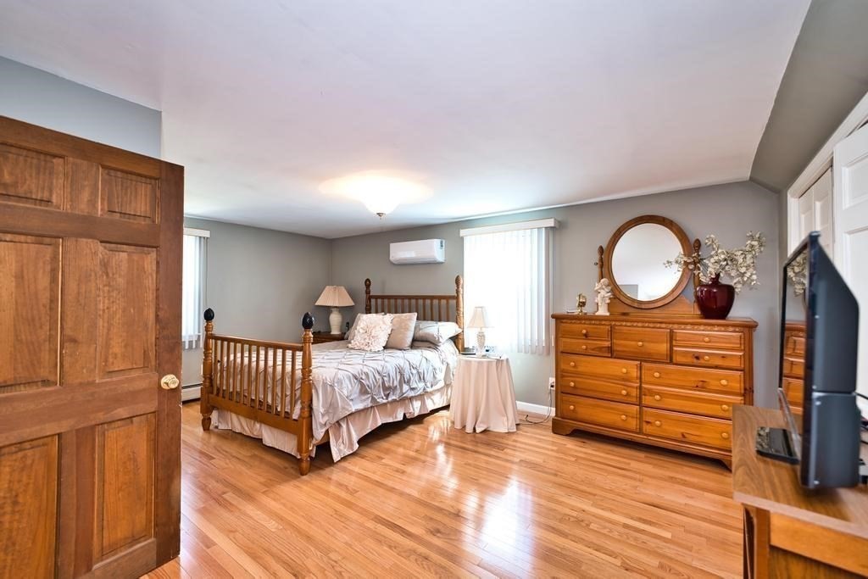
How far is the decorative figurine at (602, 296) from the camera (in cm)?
315.7
